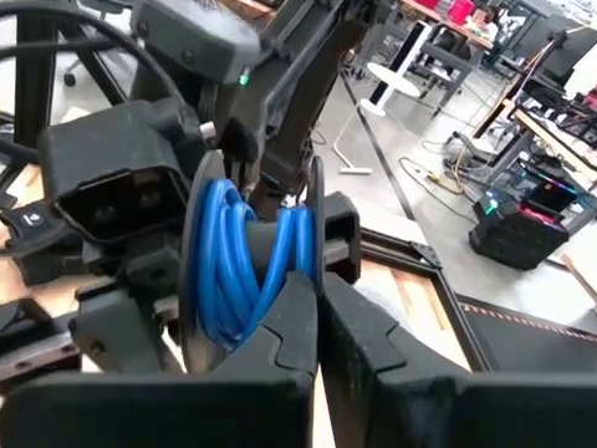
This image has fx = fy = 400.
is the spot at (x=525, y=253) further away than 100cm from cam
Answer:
Yes
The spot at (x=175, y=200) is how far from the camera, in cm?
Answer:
16.3cm
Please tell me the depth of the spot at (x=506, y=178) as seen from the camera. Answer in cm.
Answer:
364.1cm
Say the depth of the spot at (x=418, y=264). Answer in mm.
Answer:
782mm
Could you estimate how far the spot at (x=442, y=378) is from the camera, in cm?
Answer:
4.2cm
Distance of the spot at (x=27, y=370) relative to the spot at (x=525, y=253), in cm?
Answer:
302.5cm
